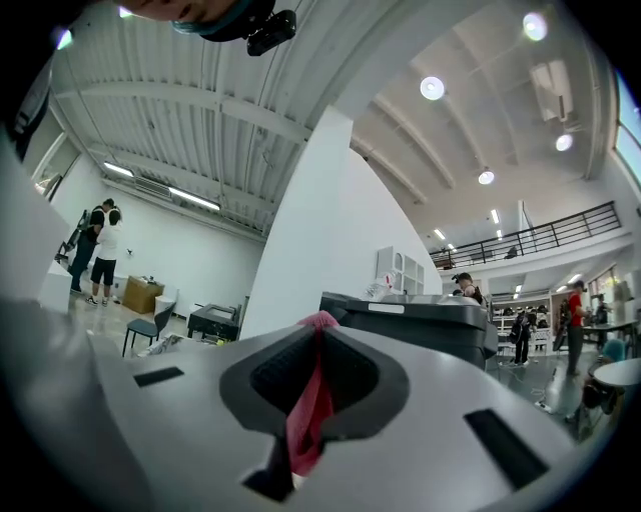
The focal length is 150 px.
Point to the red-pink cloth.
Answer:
(307, 408)

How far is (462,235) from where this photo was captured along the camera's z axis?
12.699 ft

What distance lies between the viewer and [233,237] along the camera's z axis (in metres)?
3.610

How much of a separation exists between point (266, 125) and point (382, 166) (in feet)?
13.961

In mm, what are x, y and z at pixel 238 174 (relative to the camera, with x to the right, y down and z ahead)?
(-1399, -1329, 2191)

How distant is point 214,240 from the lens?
11.013 ft

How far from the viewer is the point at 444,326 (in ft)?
1.037

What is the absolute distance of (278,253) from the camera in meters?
0.516

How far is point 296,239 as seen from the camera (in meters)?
0.556

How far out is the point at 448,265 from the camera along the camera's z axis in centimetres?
417.7

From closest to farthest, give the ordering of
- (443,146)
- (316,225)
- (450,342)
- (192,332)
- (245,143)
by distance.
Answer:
(450,342) < (316,225) < (192,332) < (245,143) < (443,146)

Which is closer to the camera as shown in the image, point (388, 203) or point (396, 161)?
point (388, 203)

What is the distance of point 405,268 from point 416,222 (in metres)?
4.168

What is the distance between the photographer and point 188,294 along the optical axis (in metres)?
2.772

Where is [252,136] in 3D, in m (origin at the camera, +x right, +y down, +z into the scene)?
(-0.856, -1.451, 1.501)

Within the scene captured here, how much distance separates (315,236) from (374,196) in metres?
2.206

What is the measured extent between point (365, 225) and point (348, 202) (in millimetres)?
408

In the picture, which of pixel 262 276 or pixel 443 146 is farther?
pixel 443 146
